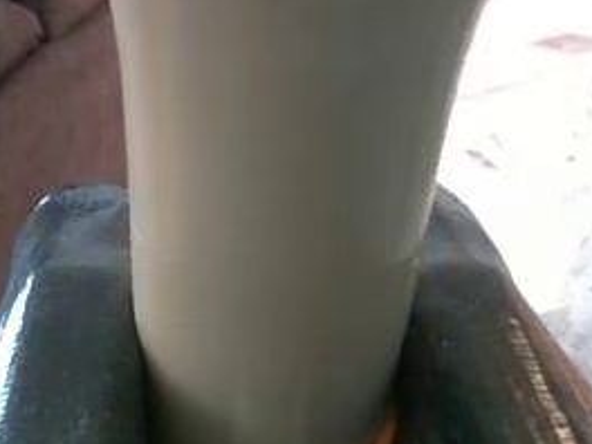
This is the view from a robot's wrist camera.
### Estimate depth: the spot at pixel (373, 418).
Roughly 7.0 centimetres.

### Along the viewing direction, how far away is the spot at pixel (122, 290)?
Around 6.7 centimetres.

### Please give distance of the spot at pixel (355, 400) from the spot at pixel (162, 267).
Looks like 1.7 centimetres.

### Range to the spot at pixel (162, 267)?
The depth is 6.0 centimetres.

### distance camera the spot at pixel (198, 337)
I'd say 6.2 centimetres.

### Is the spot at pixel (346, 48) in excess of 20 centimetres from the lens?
No.

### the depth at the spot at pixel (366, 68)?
Roughly 7.6 centimetres from the viewpoint.

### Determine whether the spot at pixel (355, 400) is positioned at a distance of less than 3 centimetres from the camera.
No.

